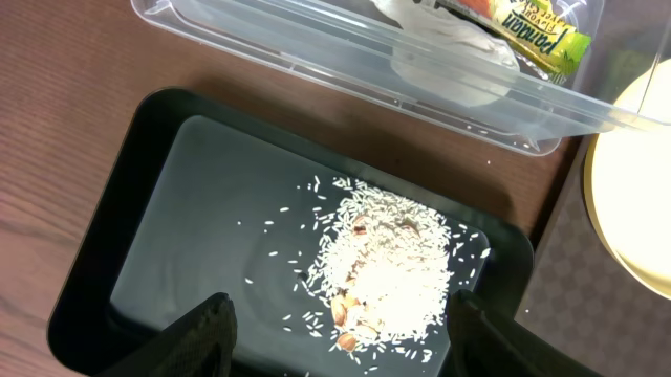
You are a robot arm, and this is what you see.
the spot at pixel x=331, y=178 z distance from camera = 24.9 cm
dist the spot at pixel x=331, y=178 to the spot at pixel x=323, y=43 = 9.2 cm
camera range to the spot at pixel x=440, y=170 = 25.5 cm
